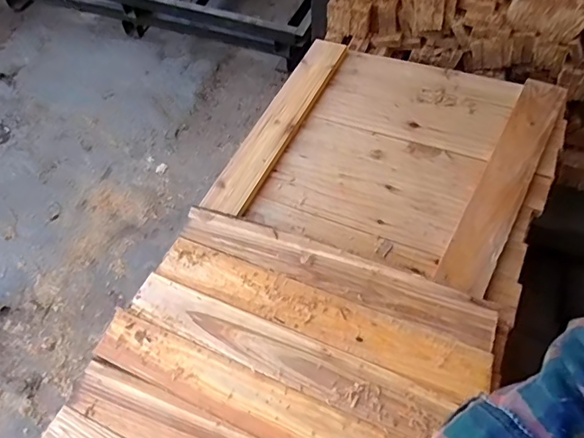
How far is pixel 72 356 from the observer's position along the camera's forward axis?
3.926ft

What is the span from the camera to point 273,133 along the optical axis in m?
0.904

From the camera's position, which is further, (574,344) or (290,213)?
(290,213)

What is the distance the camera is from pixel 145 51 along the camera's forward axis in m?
1.899

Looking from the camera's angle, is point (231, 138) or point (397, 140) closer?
point (397, 140)

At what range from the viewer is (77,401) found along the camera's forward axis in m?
0.609

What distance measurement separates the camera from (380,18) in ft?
3.815

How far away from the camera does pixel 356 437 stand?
575 millimetres

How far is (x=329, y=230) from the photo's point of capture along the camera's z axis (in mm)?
799

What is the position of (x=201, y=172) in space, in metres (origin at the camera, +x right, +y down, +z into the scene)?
(-0.302, -0.156, 1.547)

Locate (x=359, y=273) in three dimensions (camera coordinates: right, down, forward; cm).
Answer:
(9.8, 8.1, 70.3)

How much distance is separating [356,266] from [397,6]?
706mm

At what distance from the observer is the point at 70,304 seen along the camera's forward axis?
128.2 cm

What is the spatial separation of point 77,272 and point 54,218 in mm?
225

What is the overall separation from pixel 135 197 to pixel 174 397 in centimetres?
99.9

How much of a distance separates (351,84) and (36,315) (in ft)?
3.387

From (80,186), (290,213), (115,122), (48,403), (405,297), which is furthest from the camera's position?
(115,122)

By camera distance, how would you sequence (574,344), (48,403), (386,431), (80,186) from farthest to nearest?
(80,186)
(48,403)
(386,431)
(574,344)

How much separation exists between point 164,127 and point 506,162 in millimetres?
1187

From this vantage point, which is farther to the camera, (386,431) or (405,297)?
(405,297)

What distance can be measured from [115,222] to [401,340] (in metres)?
1.071

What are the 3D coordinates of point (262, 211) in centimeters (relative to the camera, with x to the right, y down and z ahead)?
(-5.2, -1.3, 82.4)

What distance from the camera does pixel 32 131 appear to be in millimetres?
1676
